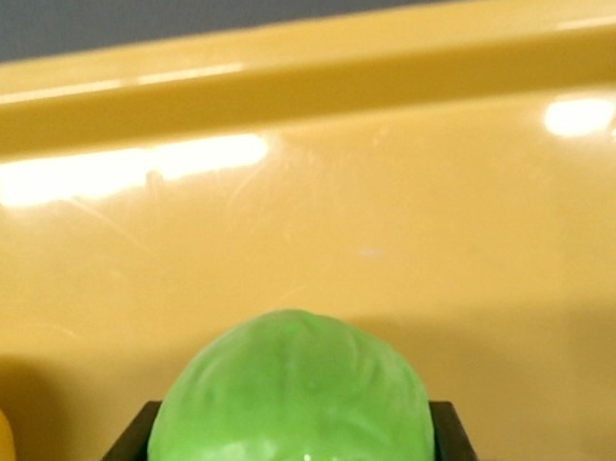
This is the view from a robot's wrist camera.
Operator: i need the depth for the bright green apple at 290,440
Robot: 10.9 centimeters
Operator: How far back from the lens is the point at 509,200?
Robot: 19.4 centimeters
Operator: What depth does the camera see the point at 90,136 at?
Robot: 20.6 centimeters
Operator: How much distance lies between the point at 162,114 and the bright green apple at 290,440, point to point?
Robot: 12.8 centimeters
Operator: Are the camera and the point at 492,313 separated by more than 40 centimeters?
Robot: nope
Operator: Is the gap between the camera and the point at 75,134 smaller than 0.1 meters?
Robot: nope
